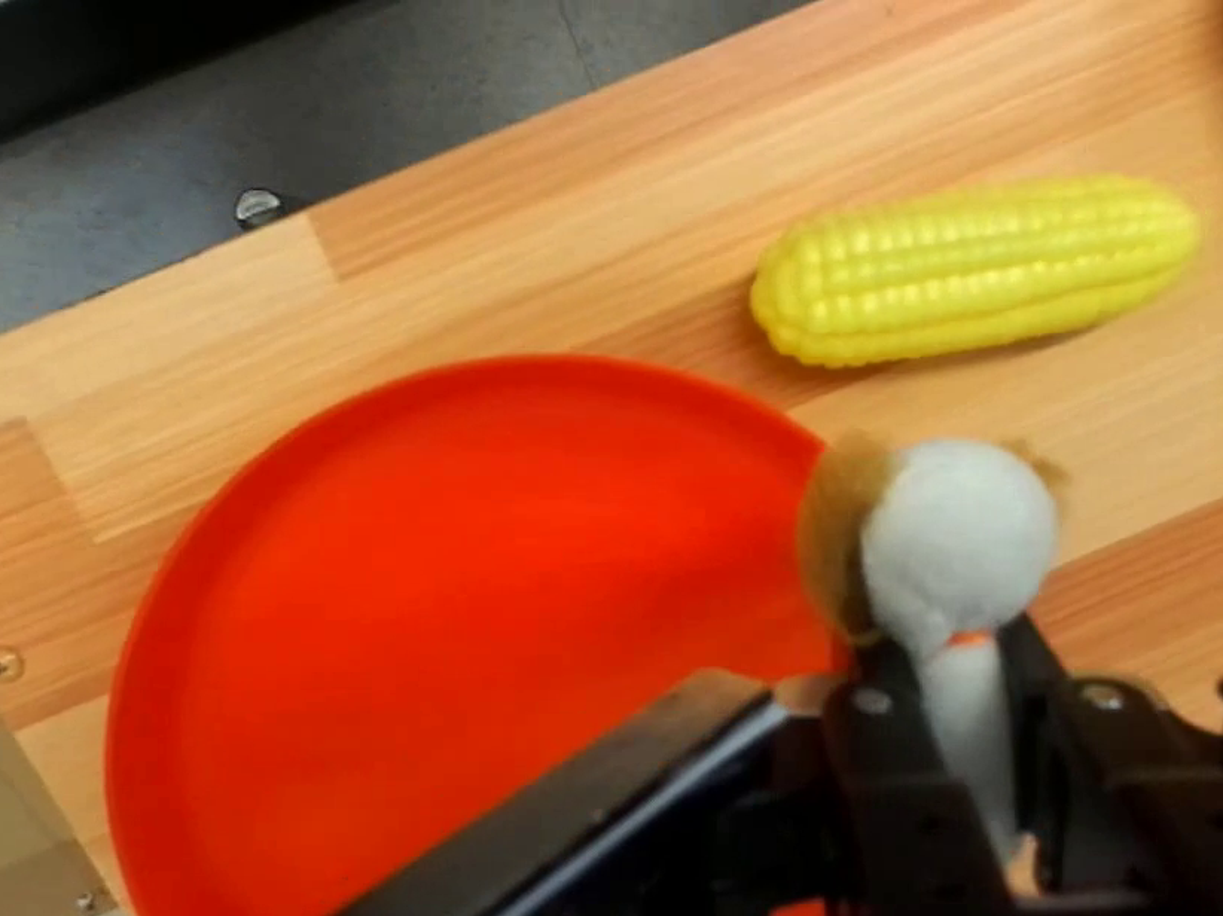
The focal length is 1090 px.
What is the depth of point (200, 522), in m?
0.224
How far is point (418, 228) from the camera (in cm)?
23.2
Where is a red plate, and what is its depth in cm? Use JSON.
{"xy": [456, 626], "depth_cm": 24.7}
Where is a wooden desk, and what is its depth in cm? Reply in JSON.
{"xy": [1201, 461], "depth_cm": 25.6}
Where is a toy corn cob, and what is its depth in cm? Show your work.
Location: (978, 274)
Opposite edges: (750, 309), (1198, 227)
Apparent span = √((1198 - 750)² + (309 - 227)²) = 455 px
Actual span ≈ 9.6 cm
Distance from the camera = focal length · actual span / apparent span = 1090 · 9.6 / 455 = 23.0 cm
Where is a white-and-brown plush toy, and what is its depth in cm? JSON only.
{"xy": [960, 537], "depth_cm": 14.8}
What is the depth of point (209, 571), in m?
0.234
